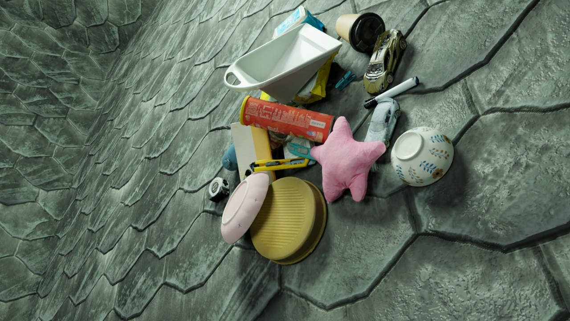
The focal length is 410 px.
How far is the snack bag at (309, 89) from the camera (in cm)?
111.2
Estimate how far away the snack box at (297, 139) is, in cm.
104.8
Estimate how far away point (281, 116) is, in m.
0.919
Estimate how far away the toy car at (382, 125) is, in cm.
84.5
